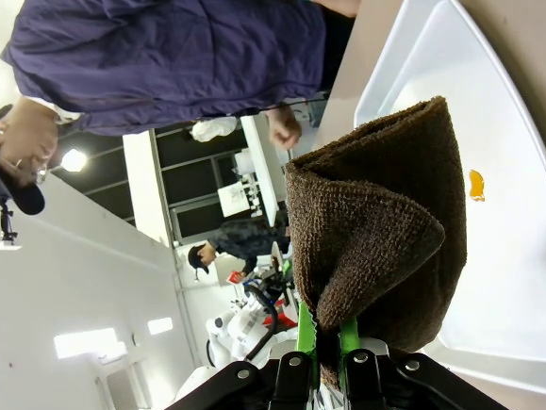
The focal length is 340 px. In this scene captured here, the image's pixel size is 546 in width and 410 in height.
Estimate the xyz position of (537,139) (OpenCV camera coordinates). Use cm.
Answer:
(16.6, -4.3, 16.7)

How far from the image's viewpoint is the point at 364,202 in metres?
0.10

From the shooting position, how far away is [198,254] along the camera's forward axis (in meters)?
2.59

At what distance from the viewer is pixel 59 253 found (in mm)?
2395

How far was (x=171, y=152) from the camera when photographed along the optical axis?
615.3 cm

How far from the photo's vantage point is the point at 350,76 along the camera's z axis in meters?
0.49

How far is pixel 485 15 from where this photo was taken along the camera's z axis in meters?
0.20

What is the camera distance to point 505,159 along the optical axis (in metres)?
0.23

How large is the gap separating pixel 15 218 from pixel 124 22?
2128 mm

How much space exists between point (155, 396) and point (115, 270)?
1.46 metres

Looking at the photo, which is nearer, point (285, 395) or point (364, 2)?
point (285, 395)

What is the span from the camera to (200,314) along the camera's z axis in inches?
224.01

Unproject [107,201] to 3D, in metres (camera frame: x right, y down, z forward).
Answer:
(-2.922, -0.091, 5.591)

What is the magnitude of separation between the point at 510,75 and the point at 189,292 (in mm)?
6075

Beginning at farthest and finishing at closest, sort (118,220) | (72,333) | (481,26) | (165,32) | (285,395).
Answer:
(118,220), (72,333), (165,32), (481,26), (285,395)

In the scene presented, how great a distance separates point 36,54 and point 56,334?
87.89 inches

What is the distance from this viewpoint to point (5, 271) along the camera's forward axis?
1634 millimetres

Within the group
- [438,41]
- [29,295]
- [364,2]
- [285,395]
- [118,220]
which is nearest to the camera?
[285,395]

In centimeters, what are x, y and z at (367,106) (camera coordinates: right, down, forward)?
(12.4, -13.0, 42.9)

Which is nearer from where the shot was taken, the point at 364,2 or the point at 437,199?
the point at 437,199

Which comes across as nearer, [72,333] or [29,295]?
[29,295]

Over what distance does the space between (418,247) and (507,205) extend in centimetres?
20.6
